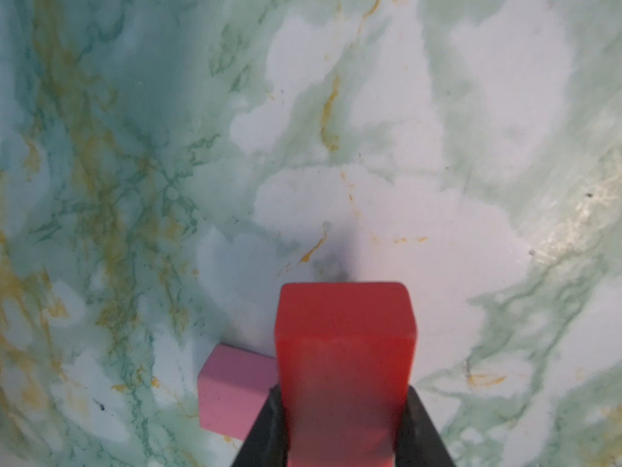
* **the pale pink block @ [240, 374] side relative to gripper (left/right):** Left.
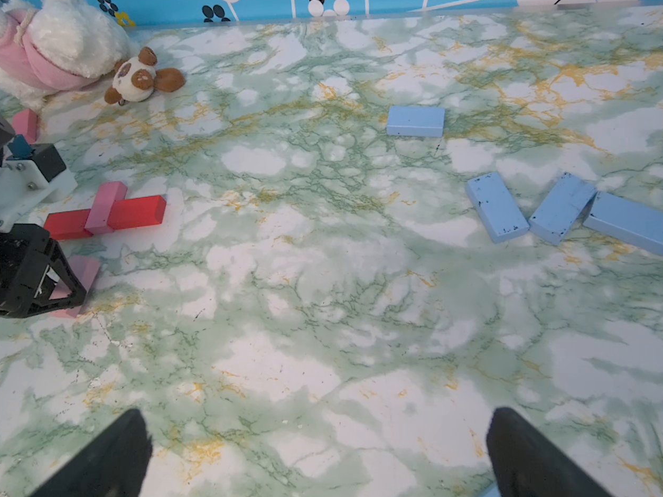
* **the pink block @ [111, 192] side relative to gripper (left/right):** Left.
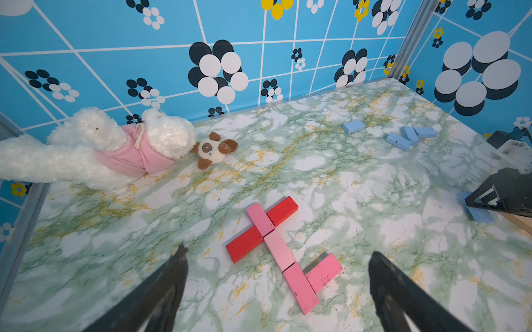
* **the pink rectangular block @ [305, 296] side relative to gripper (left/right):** Right.
